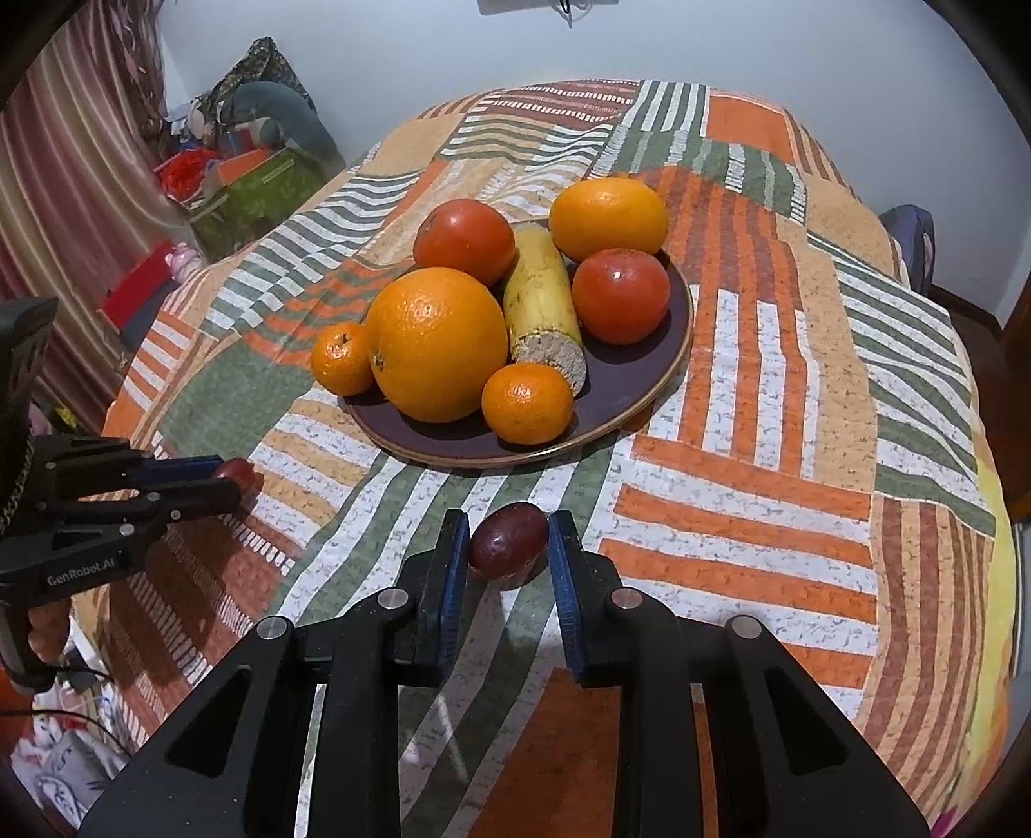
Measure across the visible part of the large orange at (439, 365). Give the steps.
True span ≈ 6.4 cm
Opposite edges: (429, 268), (446, 421)
Span in the image = √((446 - 429)² + (421 - 268)²) = 154 px
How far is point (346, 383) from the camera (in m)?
0.18
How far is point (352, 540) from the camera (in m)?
0.15
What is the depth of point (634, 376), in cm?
16.3
